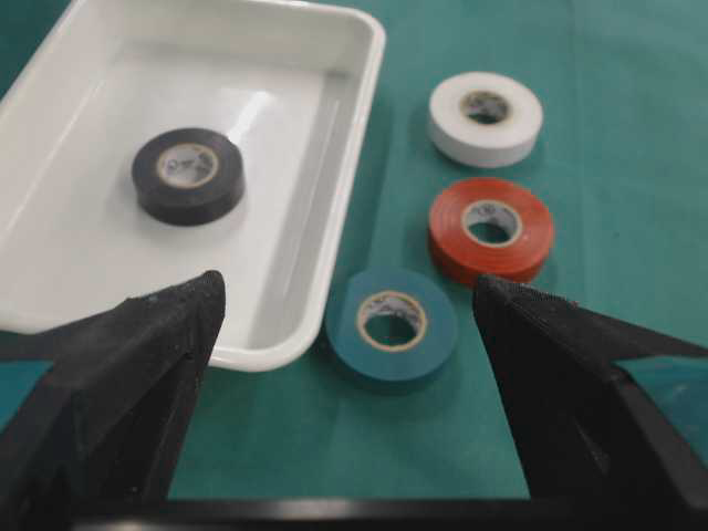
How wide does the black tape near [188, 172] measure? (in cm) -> 6.3 centimeters
